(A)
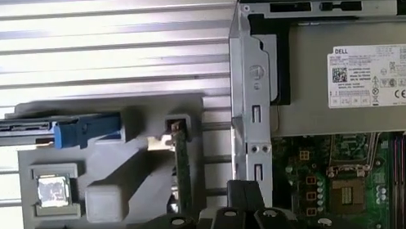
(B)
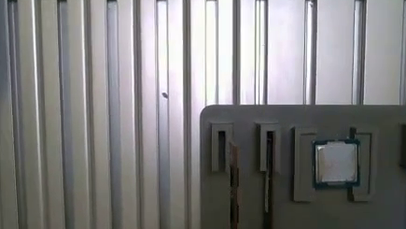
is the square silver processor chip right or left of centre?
Right

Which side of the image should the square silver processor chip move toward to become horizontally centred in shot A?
Right

